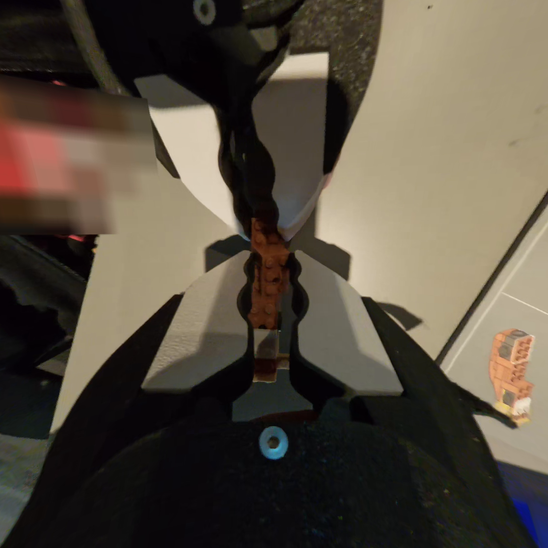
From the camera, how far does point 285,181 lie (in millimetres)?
110

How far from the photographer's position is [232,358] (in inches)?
2.79

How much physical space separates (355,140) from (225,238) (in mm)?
102

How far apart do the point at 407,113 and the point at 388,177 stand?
0.036 m

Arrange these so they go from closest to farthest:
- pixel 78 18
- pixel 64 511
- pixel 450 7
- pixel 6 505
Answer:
pixel 64 511, pixel 78 18, pixel 450 7, pixel 6 505

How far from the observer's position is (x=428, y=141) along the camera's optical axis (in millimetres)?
148

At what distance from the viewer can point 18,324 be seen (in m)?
0.252

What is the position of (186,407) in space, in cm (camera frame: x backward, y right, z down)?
(-6.2, -2.2, 3.3)

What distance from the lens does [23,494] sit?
128.6 cm

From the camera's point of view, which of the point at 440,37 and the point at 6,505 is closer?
the point at 440,37

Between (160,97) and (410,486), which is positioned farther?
(160,97)

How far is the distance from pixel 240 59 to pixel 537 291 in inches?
8.49

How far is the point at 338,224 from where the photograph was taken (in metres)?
0.161

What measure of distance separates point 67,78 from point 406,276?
322 mm

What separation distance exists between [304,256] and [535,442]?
0.222m

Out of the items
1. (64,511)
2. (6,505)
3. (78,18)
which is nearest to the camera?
(64,511)

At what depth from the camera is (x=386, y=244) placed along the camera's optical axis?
0.161m

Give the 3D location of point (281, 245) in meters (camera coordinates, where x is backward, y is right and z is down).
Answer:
(-0.137, 0.004, -0.016)

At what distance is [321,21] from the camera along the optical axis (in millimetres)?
69

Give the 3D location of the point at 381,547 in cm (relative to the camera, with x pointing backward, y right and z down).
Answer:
(-3.9, 1.7, 4.2)

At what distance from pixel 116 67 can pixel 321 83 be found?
0.070m

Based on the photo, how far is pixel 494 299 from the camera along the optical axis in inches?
6.29
